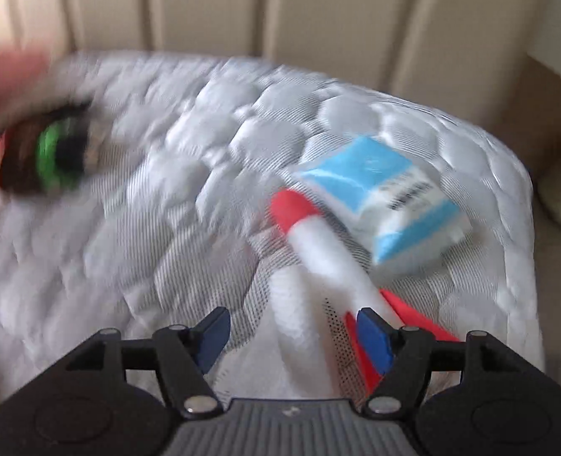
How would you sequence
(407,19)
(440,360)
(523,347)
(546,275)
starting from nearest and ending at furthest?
(440,360), (523,347), (407,19), (546,275)

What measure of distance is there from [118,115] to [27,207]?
0.143m

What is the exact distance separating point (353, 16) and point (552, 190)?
1.139 meters

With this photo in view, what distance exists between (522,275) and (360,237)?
17.8 centimetres

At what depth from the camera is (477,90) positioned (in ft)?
1.095

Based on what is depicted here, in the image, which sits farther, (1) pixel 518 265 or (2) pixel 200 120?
(2) pixel 200 120

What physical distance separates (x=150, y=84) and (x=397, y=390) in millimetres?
401

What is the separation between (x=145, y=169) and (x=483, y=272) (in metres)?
0.315

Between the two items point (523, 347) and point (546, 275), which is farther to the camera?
point (546, 275)

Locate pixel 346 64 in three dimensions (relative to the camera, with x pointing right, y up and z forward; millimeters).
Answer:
(85, 219, 369)

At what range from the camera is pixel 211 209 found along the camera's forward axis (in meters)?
0.244

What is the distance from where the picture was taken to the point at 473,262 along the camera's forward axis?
0.762 feet

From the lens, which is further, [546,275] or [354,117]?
[546,275]

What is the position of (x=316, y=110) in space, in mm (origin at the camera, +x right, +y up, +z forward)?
(38, 129, 325)

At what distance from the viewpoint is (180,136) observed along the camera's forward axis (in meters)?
0.287

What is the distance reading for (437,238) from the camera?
203mm

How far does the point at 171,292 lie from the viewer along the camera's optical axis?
0.670 ft

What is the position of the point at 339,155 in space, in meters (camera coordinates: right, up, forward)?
(0.044, 0.056, 0.232)

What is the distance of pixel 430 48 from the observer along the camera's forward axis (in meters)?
0.315

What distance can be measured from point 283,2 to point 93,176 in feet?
0.992

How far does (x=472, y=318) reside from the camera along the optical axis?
203mm

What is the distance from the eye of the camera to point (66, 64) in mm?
381

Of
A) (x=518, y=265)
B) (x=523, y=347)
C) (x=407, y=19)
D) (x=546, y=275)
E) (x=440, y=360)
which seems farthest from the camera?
(x=546, y=275)
